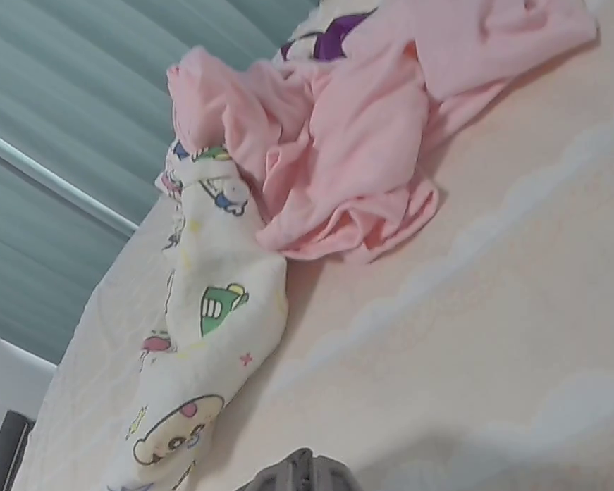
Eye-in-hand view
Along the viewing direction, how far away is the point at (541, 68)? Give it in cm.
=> 16.1 cm.
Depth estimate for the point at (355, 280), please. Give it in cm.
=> 18.7 cm.
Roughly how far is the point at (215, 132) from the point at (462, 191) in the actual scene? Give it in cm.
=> 14.7 cm.
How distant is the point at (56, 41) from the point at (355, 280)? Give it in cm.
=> 159.9 cm.
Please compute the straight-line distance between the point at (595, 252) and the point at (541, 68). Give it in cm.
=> 11.4 cm.
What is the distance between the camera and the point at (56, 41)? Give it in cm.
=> 114.2 cm.
